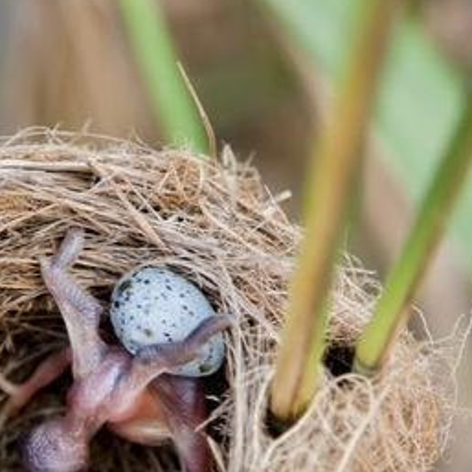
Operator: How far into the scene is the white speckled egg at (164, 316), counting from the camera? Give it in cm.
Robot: 28 cm
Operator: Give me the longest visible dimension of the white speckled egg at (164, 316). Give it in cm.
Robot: 2 cm
